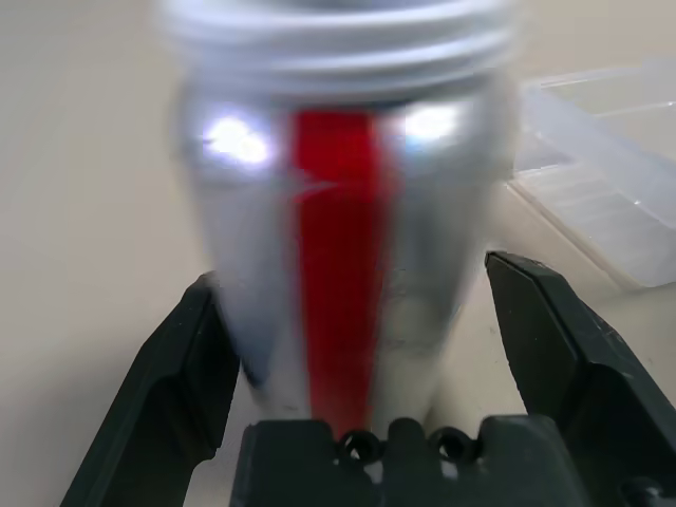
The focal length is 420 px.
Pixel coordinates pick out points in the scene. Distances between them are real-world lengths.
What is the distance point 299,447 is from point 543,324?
5.9 centimetres

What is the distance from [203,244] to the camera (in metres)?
0.19

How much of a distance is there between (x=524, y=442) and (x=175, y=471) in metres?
0.06

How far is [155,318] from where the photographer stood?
15.7 centimetres

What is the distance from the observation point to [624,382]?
0.07 meters

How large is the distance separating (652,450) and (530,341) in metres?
0.03

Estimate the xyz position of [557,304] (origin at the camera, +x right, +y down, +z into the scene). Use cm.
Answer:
(4.6, 1.1, 8.9)

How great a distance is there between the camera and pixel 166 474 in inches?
2.96

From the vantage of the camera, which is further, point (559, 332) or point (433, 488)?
point (559, 332)

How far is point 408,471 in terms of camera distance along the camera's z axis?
5.6 centimetres

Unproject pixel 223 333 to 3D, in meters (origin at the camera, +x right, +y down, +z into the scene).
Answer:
(-0.027, 0.018, 0.097)

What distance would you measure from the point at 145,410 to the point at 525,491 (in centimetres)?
6.0

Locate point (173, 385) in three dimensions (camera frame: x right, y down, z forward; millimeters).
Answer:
(-31, 24, 78)

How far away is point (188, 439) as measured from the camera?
83 mm

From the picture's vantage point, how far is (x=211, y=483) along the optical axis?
0.396 feet

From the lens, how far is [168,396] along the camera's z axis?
78 millimetres

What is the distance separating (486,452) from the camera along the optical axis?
58 mm

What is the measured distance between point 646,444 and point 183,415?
82mm
